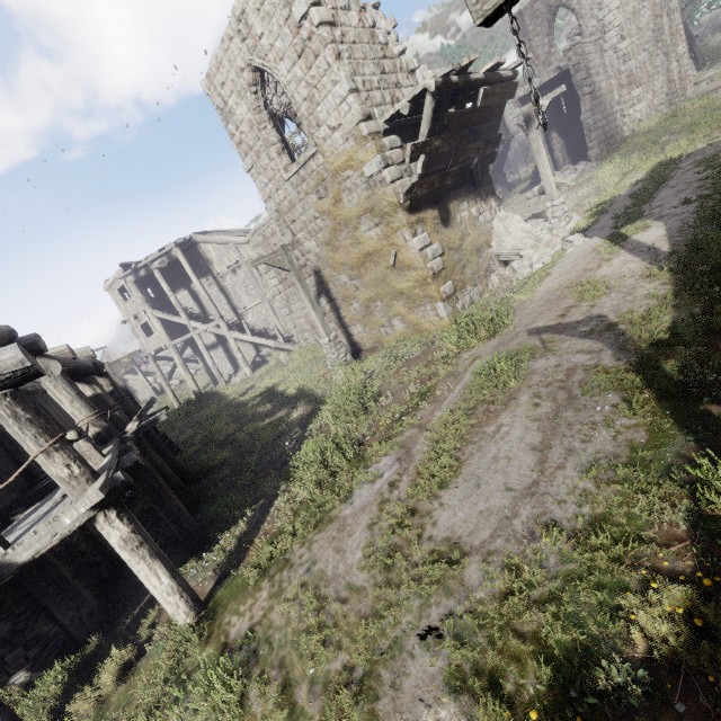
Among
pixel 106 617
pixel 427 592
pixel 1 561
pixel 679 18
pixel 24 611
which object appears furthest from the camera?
pixel 679 18

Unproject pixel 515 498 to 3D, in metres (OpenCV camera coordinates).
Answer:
(1.97, 1.75, 4.58)

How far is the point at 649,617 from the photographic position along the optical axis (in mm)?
2947

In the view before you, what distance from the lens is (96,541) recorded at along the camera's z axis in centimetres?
901

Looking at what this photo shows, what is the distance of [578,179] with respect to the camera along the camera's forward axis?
20.6 meters

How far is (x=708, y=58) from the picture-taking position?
3250 centimetres

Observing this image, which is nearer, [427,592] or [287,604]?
[427,592]

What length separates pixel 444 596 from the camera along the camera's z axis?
3932 millimetres

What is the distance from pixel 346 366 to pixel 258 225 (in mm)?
9552

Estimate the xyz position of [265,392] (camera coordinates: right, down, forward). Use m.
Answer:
(-4.96, 1.67, 18.78)

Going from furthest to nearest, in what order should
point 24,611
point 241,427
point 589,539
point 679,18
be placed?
1. point 679,18
2. point 241,427
3. point 24,611
4. point 589,539

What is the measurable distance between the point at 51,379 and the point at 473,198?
13.4 meters

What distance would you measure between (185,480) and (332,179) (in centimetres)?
1097

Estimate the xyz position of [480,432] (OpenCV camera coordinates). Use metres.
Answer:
(2.06, 1.23, 6.18)

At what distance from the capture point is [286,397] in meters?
15.7

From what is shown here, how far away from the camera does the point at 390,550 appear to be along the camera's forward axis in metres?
4.92

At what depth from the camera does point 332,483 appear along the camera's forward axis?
7.20m

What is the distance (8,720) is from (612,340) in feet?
35.2

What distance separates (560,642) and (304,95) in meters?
13.2

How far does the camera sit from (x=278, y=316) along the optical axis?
25.9 metres

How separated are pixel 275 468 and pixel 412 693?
6.88 metres

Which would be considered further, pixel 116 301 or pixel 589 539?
pixel 116 301

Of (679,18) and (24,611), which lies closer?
(24,611)
